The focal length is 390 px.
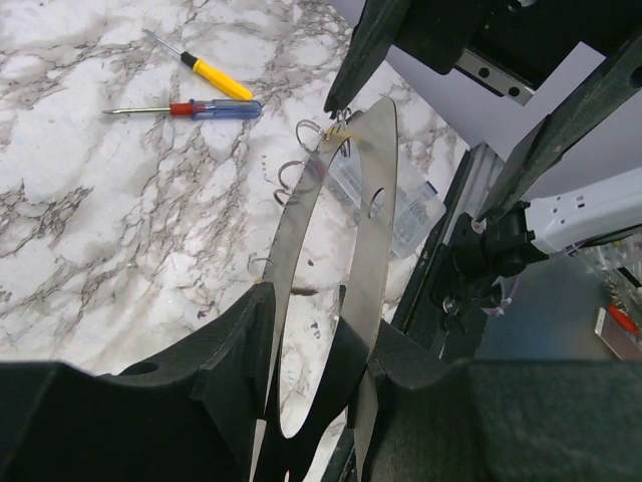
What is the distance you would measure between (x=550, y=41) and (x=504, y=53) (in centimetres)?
2.4

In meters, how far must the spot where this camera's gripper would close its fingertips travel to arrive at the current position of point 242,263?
0.32

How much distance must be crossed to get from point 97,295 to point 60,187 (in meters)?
0.12

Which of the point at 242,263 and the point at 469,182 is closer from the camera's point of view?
the point at 242,263

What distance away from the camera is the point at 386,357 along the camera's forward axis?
8.9 cm

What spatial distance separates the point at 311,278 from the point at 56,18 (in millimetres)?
418

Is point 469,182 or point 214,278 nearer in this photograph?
point 214,278

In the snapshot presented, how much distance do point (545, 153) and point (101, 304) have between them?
1.245ft

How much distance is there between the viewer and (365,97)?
2.214 ft

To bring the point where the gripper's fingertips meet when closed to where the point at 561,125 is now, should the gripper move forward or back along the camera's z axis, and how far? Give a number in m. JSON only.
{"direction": "forward", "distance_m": 0.020}

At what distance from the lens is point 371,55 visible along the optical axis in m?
0.18

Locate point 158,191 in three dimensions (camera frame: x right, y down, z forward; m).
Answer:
(-0.184, -0.061, 0.435)

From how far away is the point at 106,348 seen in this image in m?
0.36

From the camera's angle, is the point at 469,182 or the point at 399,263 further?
the point at 469,182

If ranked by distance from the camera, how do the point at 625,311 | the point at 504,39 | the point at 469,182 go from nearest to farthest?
the point at 504,39
the point at 469,182
the point at 625,311

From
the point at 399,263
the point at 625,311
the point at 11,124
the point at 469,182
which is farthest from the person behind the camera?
the point at 625,311

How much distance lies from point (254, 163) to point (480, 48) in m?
0.35

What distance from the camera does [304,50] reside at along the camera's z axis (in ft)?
2.08

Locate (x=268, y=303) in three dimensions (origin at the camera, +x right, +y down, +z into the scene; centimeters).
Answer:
(-1.9, 1.9, 13.3)

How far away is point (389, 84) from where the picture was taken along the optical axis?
28.40 inches

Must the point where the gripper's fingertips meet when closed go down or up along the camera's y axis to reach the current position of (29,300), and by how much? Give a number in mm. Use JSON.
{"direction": "down", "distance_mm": 30}

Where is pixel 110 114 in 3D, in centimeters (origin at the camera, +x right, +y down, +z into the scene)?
(-23.9, -14.6, 43.6)

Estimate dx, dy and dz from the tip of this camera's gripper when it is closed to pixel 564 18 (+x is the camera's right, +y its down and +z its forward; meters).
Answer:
(0.118, -0.124, 0.031)

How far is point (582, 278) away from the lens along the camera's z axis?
835mm

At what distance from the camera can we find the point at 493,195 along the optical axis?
185mm

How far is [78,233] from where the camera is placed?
0.38 meters

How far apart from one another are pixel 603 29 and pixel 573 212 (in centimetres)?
35.2
